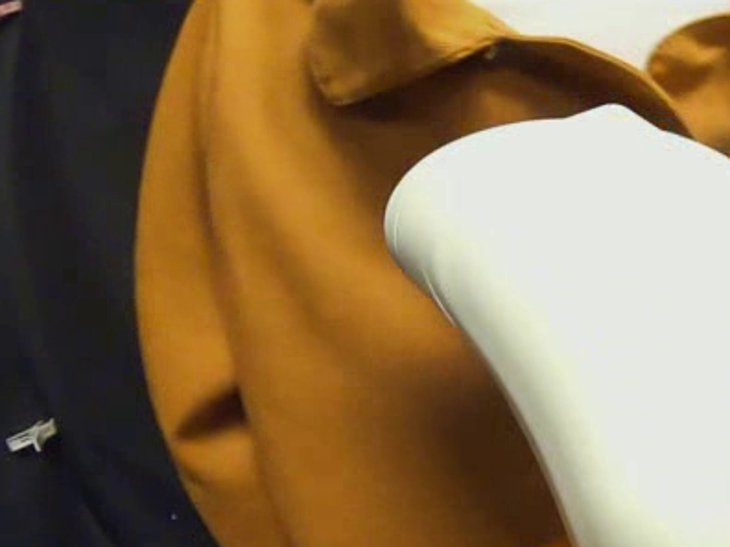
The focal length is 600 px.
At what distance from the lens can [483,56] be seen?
185 mm

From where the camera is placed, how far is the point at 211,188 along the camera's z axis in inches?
9.49

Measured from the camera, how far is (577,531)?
103 mm

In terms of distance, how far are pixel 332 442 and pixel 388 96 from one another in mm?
147

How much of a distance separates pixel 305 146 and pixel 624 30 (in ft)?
0.400

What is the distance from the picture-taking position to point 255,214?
23.0 centimetres

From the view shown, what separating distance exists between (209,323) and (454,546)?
143mm

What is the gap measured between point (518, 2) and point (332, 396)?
17.6 centimetres

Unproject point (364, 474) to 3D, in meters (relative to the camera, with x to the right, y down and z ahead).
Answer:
(-0.007, 0.089, 0.233)

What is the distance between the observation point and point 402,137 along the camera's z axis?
20.9 centimetres

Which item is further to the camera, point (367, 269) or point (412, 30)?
point (367, 269)

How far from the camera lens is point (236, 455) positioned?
0.844ft

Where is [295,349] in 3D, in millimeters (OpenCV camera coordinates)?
(-28, 31, 231)

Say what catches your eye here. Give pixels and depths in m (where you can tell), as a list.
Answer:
- steamer [614,330]
- shirt [316,365]: 0.230 m

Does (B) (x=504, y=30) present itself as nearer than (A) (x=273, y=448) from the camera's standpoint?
Yes

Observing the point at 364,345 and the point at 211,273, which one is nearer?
the point at 364,345

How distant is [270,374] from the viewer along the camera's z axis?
23.7 centimetres

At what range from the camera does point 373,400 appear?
0.226 meters
